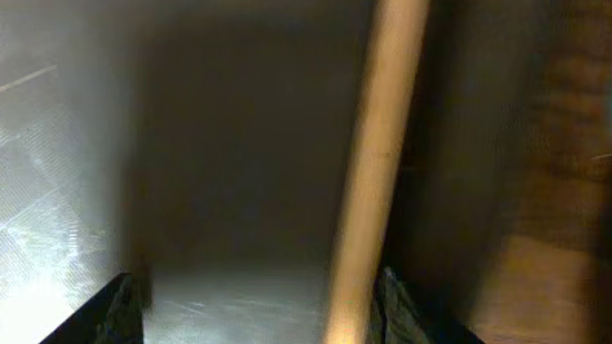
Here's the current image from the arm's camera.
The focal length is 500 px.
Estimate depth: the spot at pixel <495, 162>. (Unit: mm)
106 mm

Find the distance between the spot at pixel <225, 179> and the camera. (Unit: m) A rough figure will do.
0.10 m

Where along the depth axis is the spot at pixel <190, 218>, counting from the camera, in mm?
98 mm

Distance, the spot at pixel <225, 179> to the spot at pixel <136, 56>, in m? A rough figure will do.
0.03 m

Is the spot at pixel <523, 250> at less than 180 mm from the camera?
Yes

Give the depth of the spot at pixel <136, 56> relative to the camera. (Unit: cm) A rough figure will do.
9 cm

